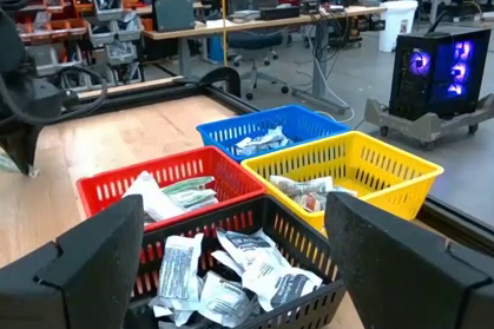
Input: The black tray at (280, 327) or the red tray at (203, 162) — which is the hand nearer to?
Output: the black tray
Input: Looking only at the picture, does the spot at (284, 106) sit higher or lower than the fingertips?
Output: higher
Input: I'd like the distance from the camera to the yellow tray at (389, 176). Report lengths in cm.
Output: 38.8 cm
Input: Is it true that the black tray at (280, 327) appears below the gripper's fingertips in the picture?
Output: yes
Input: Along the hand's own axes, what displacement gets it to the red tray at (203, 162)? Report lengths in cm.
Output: left: 0.3 cm, down: 11.1 cm and forward: 29.2 cm
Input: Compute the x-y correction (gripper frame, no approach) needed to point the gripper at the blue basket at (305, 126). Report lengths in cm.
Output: right: 13.3 cm and down: 10.0 cm
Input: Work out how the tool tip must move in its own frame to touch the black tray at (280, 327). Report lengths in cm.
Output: right: 4.2 cm, down: 13.6 cm and forward: 8.8 cm
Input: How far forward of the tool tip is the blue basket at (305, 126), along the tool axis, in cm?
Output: 38.3 cm
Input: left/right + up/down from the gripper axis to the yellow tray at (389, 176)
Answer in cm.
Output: right: 18.6 cm and down: 11.2 cm
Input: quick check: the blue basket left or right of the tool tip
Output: right
